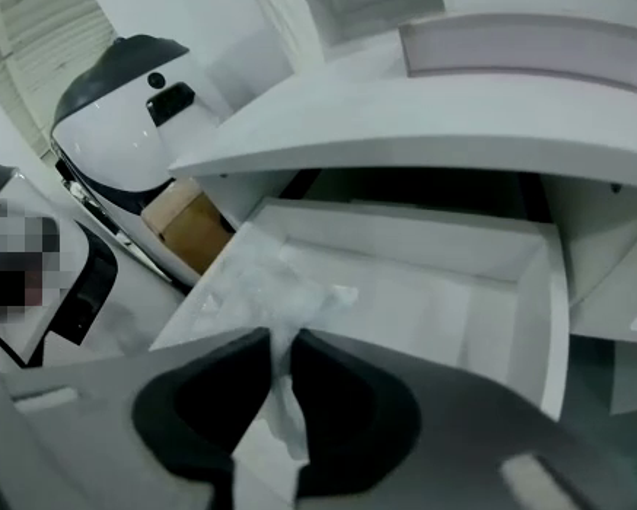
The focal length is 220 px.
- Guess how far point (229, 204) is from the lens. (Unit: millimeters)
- 289 mm
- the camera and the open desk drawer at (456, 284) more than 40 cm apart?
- No
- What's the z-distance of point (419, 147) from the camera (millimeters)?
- 85 mm
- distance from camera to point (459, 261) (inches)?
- 8.8 in
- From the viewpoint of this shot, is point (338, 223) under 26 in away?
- Yes
